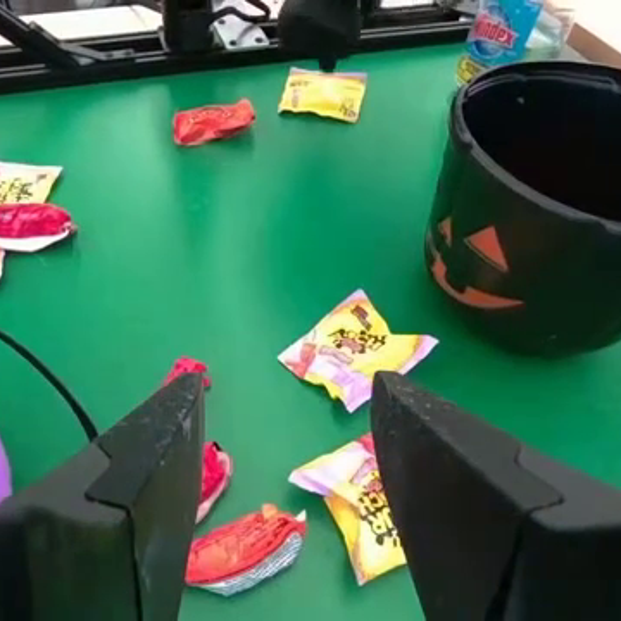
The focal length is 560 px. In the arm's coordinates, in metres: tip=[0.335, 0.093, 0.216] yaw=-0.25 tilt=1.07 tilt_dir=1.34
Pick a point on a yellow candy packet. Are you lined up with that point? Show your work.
Yellow candy packet: at (342, 476)
Spot straight below the gripper: below the image
Error right in the image ~ 0.042 m
Error up in the image ~ 0.075 m
Image right, in the arm's axes = (cos(yaw), sin(yaw)) = (cos(-0.25), sin(-0.25)) = (0.969, -0.247)
Image up, in the arm's axes = (-sin(yaw), cos(yaw)) = (0.247, 0.969)
Move = error right * image right + error up * image up = 0.042 * (0.969, -0.247) + 0.075 * (0.247, 0.969) = (0.059, 0.062) m
Goal = tip + move = (0.335, 0.093) + (0.059, 0.062) = (0.394, 0.155) m
Distance to move = sqrt(0.059**2 + 0.062**2) = 0.086 m
Lined up (within 0.02 m)? 0.086 >= 0.02, so no
